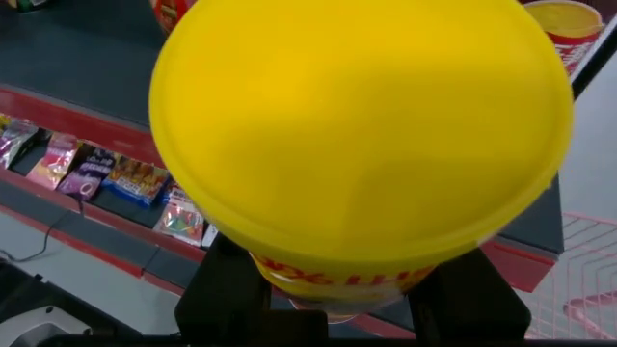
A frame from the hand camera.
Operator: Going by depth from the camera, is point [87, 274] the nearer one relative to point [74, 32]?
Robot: no
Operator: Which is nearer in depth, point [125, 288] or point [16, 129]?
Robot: point [16, 129]
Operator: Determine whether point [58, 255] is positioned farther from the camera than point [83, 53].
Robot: yes
